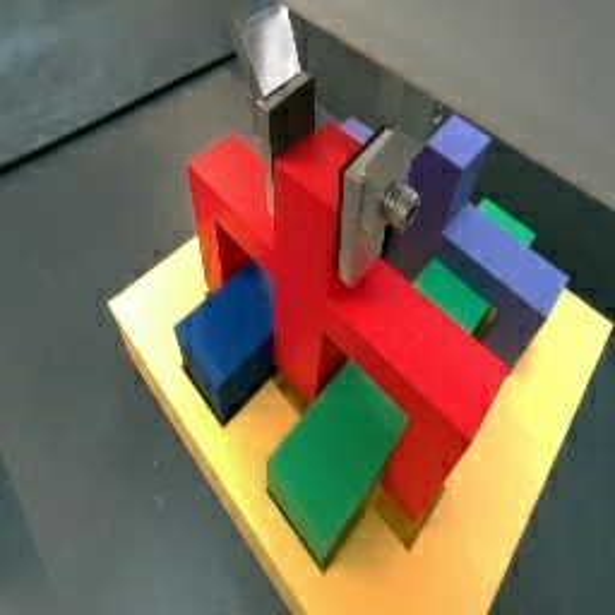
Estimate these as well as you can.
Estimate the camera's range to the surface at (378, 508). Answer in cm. 19.6
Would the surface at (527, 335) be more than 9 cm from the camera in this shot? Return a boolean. true
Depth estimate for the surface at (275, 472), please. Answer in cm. 16.1
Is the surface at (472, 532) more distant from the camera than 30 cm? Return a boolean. false
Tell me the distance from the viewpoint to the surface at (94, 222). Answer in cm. 33.7
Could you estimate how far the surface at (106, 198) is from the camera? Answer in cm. 35.2
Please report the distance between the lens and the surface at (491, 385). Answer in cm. 13.0
